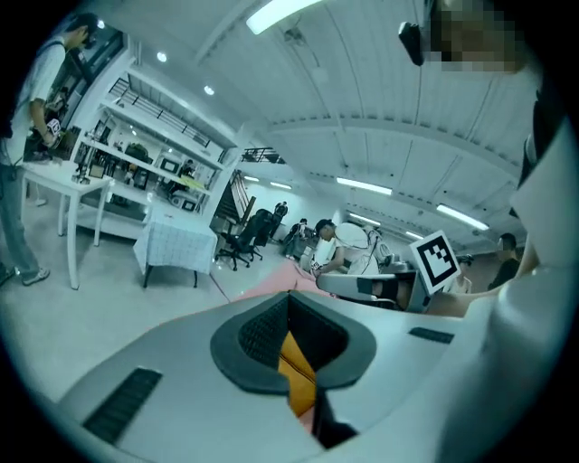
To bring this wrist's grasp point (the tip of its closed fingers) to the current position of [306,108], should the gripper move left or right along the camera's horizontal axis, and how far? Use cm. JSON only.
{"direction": "right", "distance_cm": 28.3}

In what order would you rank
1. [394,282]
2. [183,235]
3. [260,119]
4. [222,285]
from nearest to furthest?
[394,282] → [183,235] → [222,285] → [260,119]

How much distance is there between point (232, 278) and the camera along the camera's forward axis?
176.3cm

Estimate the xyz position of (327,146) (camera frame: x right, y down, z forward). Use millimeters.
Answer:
(812, -1616, 2447)

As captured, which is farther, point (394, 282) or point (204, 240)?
point (204, 240)

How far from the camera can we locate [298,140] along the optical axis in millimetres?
2632

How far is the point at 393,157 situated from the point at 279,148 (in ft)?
7.66

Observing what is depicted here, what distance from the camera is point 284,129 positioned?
7.136 feet

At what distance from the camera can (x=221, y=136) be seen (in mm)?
1564

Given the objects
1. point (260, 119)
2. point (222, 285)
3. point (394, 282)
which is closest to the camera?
point (394, 282)

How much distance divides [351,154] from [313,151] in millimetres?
879

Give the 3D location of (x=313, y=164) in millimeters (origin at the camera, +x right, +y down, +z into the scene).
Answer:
(687, -1671, 3375)

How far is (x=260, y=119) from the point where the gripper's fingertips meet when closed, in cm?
303.1

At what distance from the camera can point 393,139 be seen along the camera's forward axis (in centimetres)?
148.6

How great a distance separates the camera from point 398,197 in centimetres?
268.7

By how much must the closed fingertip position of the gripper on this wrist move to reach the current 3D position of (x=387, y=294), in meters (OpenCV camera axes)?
(0.114, 0.028, 0.024)

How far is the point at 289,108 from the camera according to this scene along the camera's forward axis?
6.031 ft

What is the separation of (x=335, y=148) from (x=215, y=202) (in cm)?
246.2

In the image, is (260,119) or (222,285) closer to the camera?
(222,285)

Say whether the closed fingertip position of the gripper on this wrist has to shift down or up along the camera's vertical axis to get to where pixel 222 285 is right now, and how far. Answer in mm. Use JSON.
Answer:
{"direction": "down", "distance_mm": 665}

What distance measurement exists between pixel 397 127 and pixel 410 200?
2.12 meters

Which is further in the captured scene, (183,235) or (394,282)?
(183,235)

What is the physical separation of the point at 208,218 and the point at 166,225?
1393 millimetres

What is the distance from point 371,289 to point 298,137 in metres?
3.08

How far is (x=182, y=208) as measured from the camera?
1608 millimetres

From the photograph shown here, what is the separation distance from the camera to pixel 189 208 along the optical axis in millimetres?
1722

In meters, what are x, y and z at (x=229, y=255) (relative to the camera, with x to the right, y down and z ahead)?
(-1.011, 0.491, 2.251)
